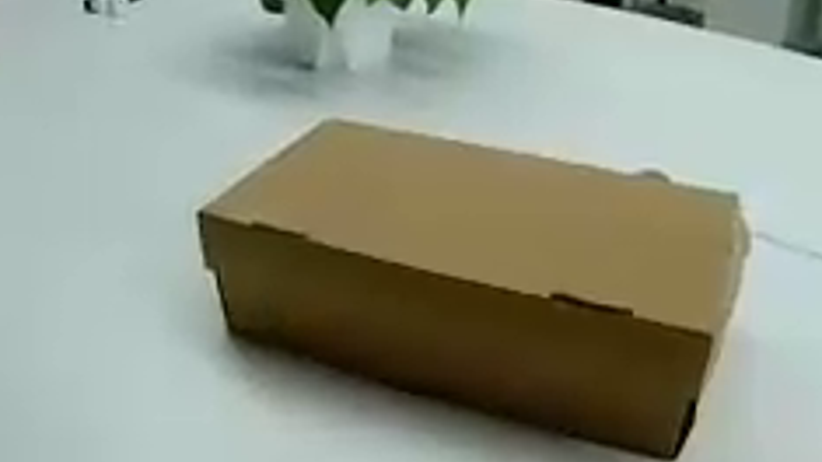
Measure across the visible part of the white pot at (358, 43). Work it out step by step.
Physical size ≈ 13.9 cm
Edges: (285, 24), (393, 24)
Size in the image = 393 − 285 = 108 px
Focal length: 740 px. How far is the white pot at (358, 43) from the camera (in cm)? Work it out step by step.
Depth = focal length × physical size ÷ size in the image = 740 × 13.9 ÷ 108 = 95.2 cm
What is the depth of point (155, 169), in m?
0.66
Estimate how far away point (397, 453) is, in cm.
37.5
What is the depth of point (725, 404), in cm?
41.4
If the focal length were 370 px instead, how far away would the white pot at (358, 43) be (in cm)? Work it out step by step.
Depth = focal length × physical size ÷ size in the image = 370 × 13.9 ÷ 108 = 47.6 cm
